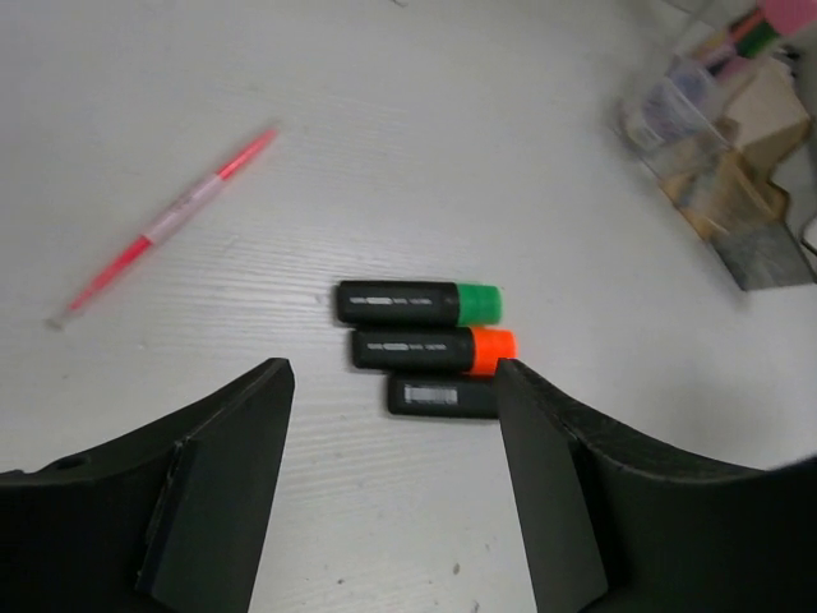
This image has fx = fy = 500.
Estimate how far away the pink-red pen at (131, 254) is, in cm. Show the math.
True size ~ 14.9 cm
Edges: (52, 324), (275, 129)
Size in the image = sqrt((275 - 52)**2 + (324 - 129)**2) = 296 px
Depth = focal length * true size / size in the image = 500 * 14.9 / 296 = 25.2 cm
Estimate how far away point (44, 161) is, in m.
0.225
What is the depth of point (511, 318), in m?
0.339
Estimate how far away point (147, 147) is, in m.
0.247
